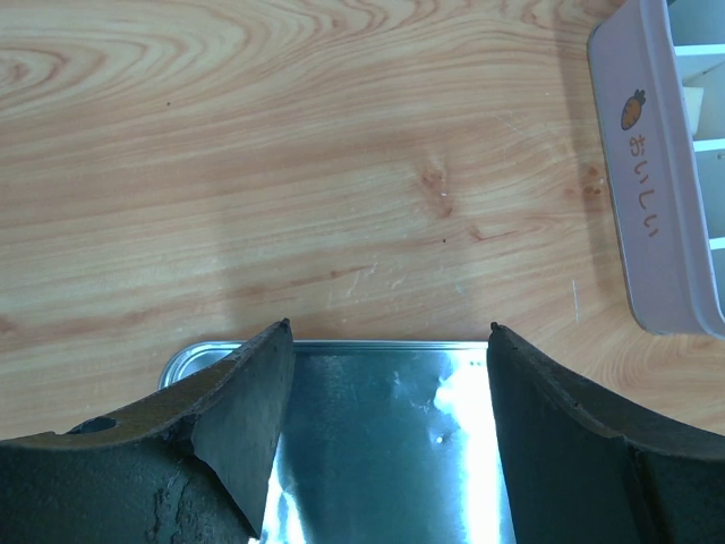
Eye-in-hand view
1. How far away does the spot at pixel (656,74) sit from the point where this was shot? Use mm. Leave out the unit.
220
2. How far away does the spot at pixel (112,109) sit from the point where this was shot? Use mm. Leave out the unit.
235
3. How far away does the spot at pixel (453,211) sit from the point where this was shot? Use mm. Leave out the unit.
251
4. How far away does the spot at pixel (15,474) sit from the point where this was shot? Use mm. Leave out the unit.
44
